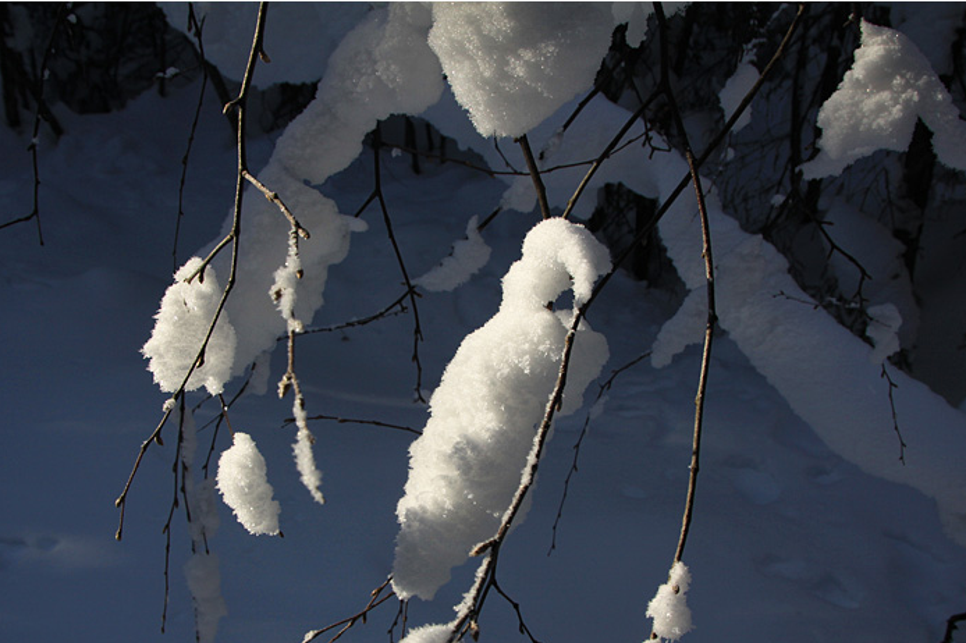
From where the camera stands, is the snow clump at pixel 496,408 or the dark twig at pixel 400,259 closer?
the snow clump
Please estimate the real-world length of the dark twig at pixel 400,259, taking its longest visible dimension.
about 24.2 centimeters
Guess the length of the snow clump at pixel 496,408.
about 24.6 centimeters
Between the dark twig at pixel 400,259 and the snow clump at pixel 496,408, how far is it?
about 24.9 centimeters
